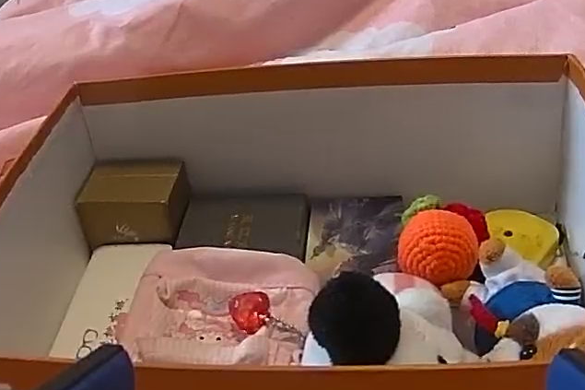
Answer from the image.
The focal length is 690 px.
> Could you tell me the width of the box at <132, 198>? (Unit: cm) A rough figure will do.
About 7 centimetres across.
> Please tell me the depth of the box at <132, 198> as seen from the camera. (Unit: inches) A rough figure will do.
About 15 inches.
